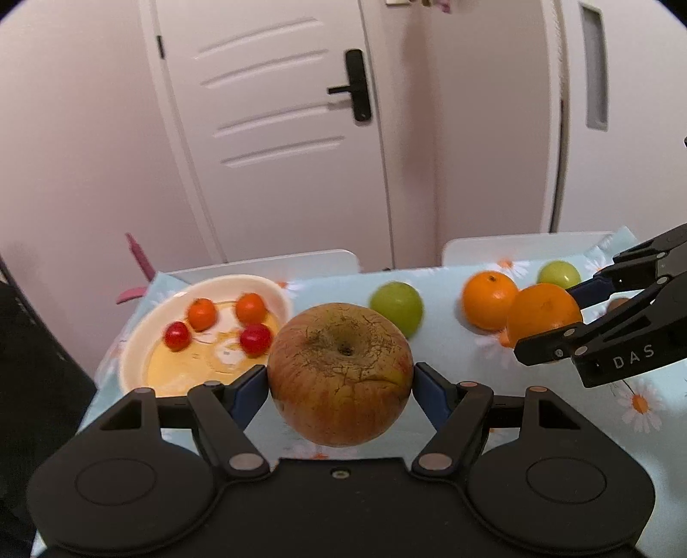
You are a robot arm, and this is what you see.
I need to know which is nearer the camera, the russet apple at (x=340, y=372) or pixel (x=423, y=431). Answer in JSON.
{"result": "russet apple at (x=340, y=372)"}
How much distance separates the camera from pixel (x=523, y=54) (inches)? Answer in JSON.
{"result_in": 12.2}
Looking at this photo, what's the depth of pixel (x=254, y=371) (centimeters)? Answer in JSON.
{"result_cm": 12.9}
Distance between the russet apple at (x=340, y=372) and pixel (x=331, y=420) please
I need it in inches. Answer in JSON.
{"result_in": 0.8}
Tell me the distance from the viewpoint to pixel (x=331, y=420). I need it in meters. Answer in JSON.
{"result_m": 0.119}
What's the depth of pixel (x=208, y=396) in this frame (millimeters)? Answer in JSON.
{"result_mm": 91}
